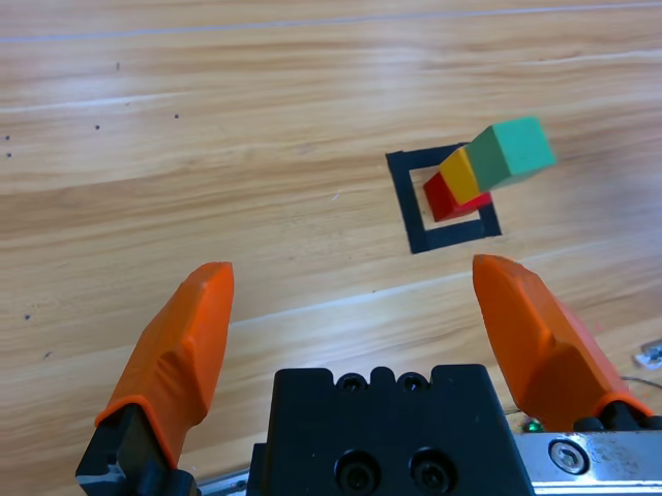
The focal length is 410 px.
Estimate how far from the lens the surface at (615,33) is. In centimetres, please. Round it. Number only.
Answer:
50
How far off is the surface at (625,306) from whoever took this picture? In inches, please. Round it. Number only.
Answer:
17
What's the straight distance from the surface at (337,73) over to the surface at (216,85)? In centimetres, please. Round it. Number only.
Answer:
12
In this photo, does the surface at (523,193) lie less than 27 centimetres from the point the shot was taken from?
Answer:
no
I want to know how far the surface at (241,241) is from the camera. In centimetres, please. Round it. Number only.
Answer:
36
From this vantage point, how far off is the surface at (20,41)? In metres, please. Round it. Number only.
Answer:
0.36
